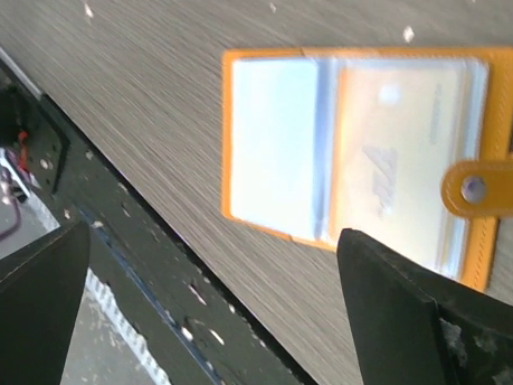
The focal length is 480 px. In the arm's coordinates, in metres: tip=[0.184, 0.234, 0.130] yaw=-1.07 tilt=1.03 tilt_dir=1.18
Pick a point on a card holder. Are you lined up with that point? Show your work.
Card holder: pixel (486, 186)
Spot straight below the gripper: (383, 194)
Gap right in the picture ≈ 0.051 m
Gap up in the picture ≈ 0.012 m
Picture right, in the arm's axes = (cos(yaw), sin(yaw)) = (cos(-1.07), sin(-1.07)) = (0.480, -0.877)
Picture up, in the arm's axes = (-sin(yaw), cos(yaw)) = (0.877, 0.480)
Move = gap right × picture right + gap up × picture up = 0.051 × (0.480, -0.877) + 0.012 × (0.877, 0.480) = (0.035, -0.039) m
Goal = tip + move = (0.184, 0.234) + (0.035, -0.039) = (0.219, 0.195) m
Length of the move = √(0.035² + (-0.039)²) = 0.052 m
Lined up (within 0.02 m)? 0.052 ≥ 0.02, so no
